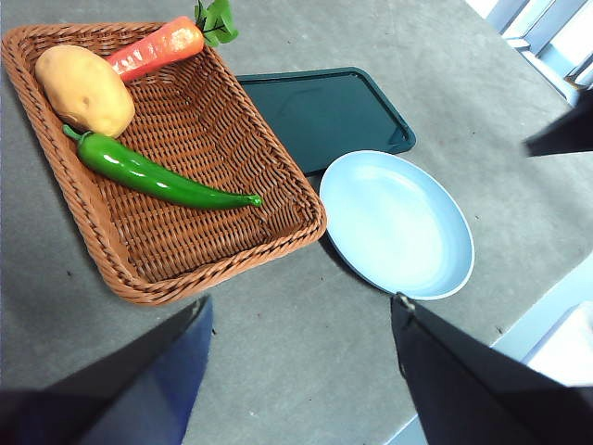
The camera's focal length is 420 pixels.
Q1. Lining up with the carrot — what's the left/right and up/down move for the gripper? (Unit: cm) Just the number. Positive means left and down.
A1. (14.6, -8.4)

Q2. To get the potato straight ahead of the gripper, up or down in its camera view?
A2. up

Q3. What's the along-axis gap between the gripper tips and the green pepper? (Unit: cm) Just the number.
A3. 24.4

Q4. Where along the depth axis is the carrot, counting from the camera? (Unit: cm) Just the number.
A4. 41.2

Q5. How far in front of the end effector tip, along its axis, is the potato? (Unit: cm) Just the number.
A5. 25.3

